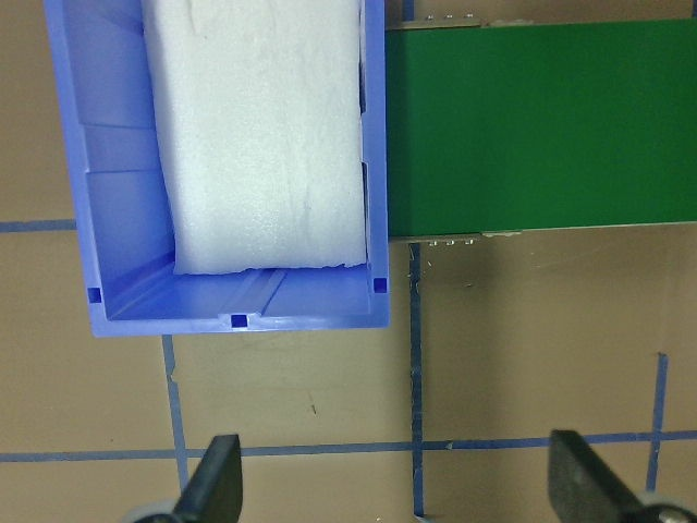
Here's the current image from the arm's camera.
**How far forward of the tool tip is the white foam at pixel column 255, row 76, along the tool axis? Report lengths in millimetres.**
Roughly 265 mm

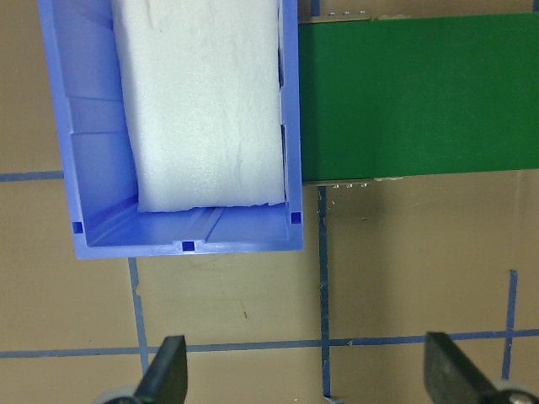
**How far forward of the tool tip is the white foam at pixel column 199, row 65, along the tool axis? Report lengths in millimetres.**
Roughly 271 mm

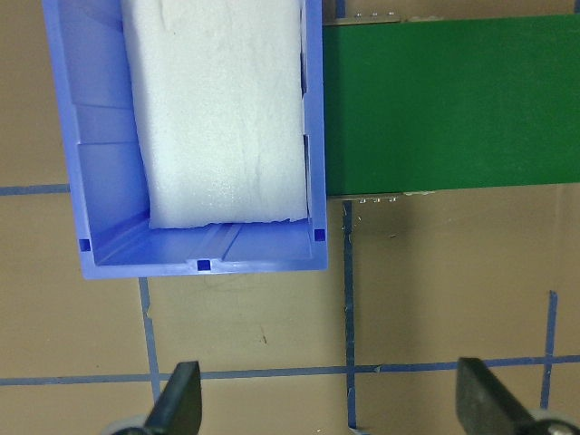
**How far forward of the tool tip is the white foam at pixel column 214, row 63, along the tool axis? Report lengths in millimetres.**
Roughly 270 mm

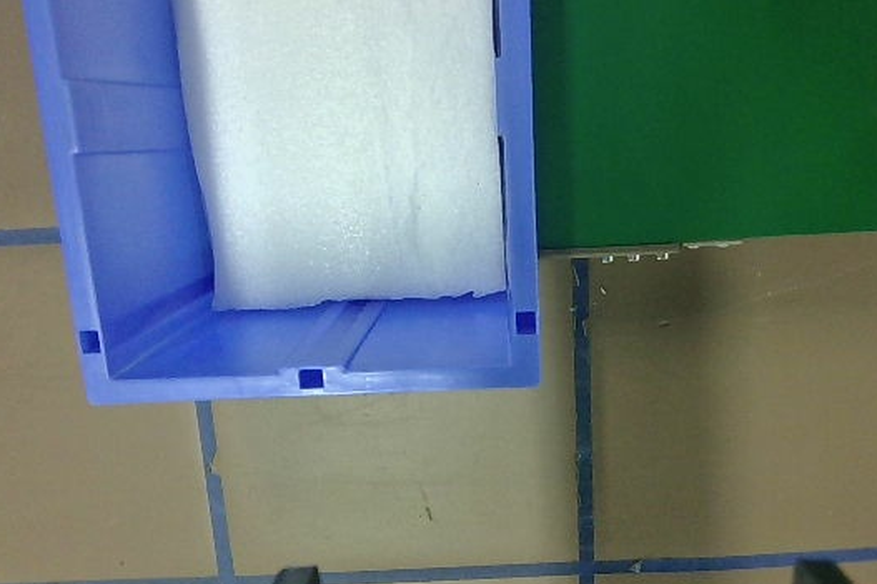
**How far forward of the tool tip is the white foam at pixel column 336, row 20, along the tool axis? Report lengths in millimetres.**
Roughly 265 mm

